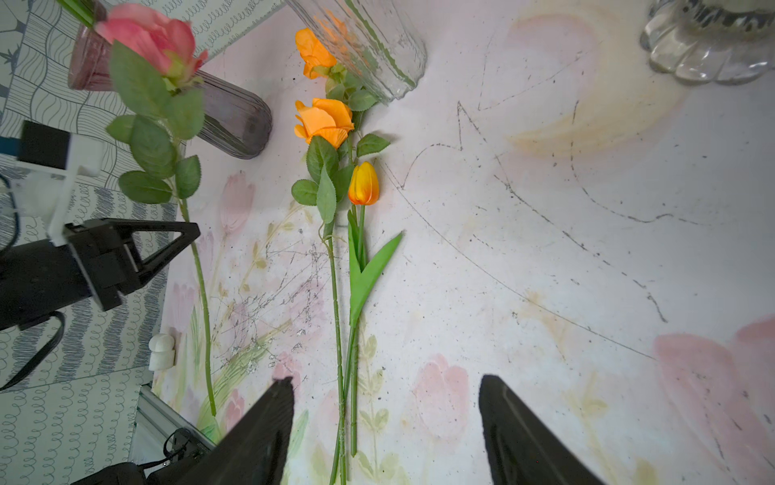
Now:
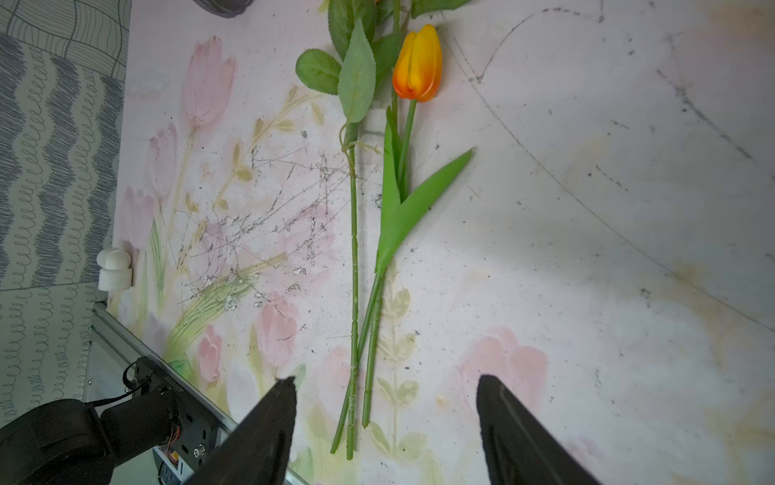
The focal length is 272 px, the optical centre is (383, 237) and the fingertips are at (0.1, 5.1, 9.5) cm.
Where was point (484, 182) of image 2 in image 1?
[412, 252]
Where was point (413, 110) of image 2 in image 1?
[364, 210]
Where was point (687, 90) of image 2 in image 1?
[511, 185]
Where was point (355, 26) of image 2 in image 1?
[323, 167]
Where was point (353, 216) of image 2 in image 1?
[334, 285]
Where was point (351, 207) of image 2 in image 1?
[332, 279]
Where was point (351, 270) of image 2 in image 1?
[334, 326]
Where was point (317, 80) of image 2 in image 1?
[304, 198]
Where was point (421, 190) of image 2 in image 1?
[374, 261]
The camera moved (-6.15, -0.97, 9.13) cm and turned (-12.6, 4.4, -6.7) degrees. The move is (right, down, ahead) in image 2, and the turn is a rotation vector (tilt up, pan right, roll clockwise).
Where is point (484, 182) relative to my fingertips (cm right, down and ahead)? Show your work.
Same point in image 1: (412, 252)
Lens distortion: small
Without the rotation = (412, 252) rotated by (12.6, -4.4, 6.7) degrees = (393, 194)
Shift in x = 393 - 484 = -91 px
Pixels from centre = 393 - 383 = 10 px
Depth = (focal length · move right - pixels from centre · move ahead) / shift = (272 · (-6.15) - 10 · 9.13) / (-91) = (-1672.8 - 91.3) / (-91) = -1764.1 / (-91) = 19.4 cm
Right of the camera ≈ 7.2 cm
Down from the camera ≈ -3.6 cm
Offset = (right, down, depth) - fingertips = (7.2, -3.6, 19.4) - (0.1, 5.1, 9.5) = (7.1, -8.7, 9.9) cm
Would closing now pinch that exact spot? no
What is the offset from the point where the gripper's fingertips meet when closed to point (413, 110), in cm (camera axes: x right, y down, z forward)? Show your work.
Same point in image 1: (364, 210)
Lens distortion: small
Without the rotation = (364, 210) rotated by (12.6, -4.4, 6.7) degrees = (348, 143)
Shift in x = 348 - 413 = -65 px
Pixels from centre = 348 - 383 = -35 px
Depth = (focal length · move right - pixels from centre · move ahead) / shift = (272 · (-6.15) - (-35) · 9.13) / (-65) = (-1672.8 - (-319.55)) / (-65) = -1353.25 / (-65) = 20.8 cm
Right of the camera ≈ 2.3 cm
Down from the camera ≈ -9.0 cm
Offset = (right, down, depth) - fingertips = (2.3, -9.0, 20.8) - (0.1, 5.1, 9.5) = (2.2, -14.1, 11.3) cm
Would closing now pinch that exact spot? no
